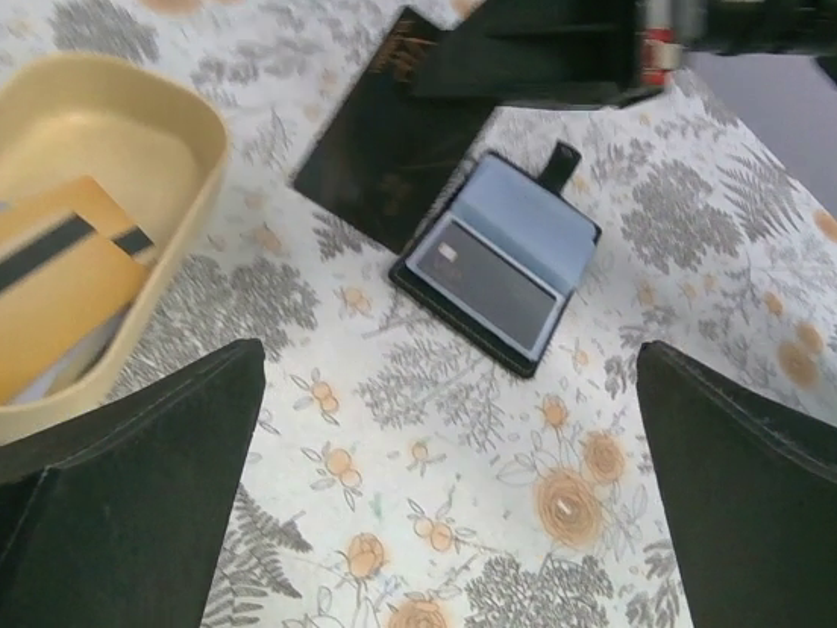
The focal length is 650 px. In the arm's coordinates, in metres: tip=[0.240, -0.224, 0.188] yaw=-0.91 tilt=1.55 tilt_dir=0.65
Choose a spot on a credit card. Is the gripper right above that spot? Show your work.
Credit card: at (398, 138)
Spot straight below the gripper: (289, 553)
Offset right in the image ≈ -0.006 m, ignoring height (the point only appears right of the landing spot because of the viewpoint)
Offset up in the image ≈ 0.118 m
Image right, in the arm's axes = (cos(yaw), sin(yaw)) = (cos(-0.91), sin(-0.91)) = (0.614, -0.790)
Image up, in the arm's axes = (-sin(yaw), cos(yaw)) = (0.790, 0.614)
Move = offset right · image right + offset up · image up = -0.006 · (0.614, -0.790) + 0.118 · (0.790, 0.614) = (0.090, 0.077) m
Goal = tip + move = (0.240, -0.224) + (0.090, 0.077) = (0.330, -0.147) m
Length of the move = √(0.090² + 0.077²) = 0.118 m
Lined up (within 0.02 m)? 0.118 ≥ 0.02, so no
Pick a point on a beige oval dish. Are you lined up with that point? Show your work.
Beige oval dish: at (85, 119)
Spot straight below the gripper: (289, 553)
Offset right in the image ≈ -0.145 m
Offset up in the image ≈ 0.199 m
Image right, in the arm's axes = (cos(yaw), sin(yaw)) = (cos(-0.91), sin(-0.91)) = (0.614, -0.790)
Image up, in the arm's axes = (-sin(yaw), cos(yaw)) = (0.790, 0.614)
Move = offset right · image right + offset up · image up = -0.145 · (0.614, -0.790) + 0.199 · (0.790, 0.614) = (0.068, 0.237) m
Goal = tip + move = (0.240, -0.224) + (0.068, 0.237) = (0.308, 0.013) m
Length of the move = √(0.068² + 0.237²) = 0.247 m
Lined up (within 0.02 m)? 0.247 ≥ 0.02, so no
